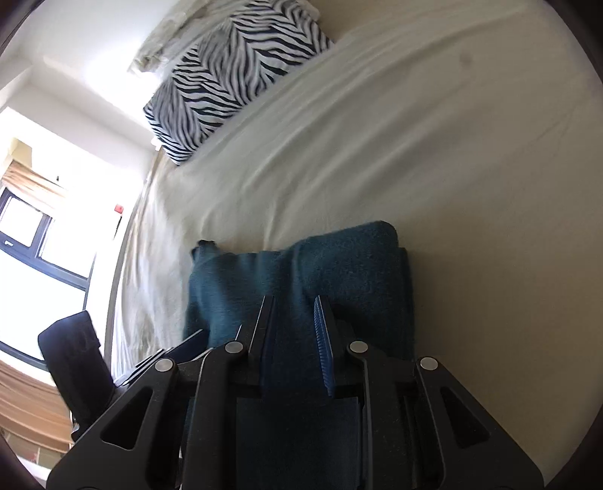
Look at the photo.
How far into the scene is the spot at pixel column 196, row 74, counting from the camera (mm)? The camera is 475 mm from the spot at pixel column 196, row 74.
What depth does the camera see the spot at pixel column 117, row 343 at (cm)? The camera is 58.4 cm from the spot at pixel column 117, row 343.
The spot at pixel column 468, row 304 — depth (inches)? Estimated at 4.6 in.
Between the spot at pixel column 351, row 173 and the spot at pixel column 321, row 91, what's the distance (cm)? Just about 19.1 cm.
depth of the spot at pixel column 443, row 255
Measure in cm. The depth is 14.0 cm.
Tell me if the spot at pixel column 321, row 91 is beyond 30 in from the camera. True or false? False
